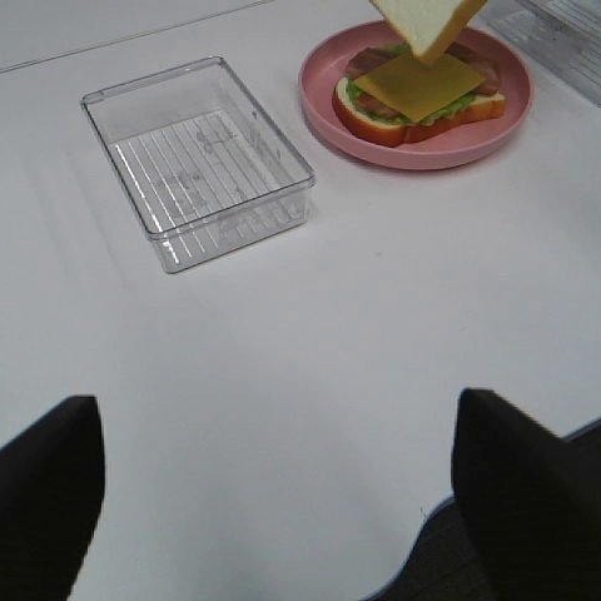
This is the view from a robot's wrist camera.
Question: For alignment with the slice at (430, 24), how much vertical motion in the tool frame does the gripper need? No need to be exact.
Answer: Up by 0.08 metres

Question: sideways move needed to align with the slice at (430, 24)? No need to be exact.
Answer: Right by 0.12 metres

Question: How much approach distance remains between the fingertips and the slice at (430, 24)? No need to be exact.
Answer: ~0.40 metres

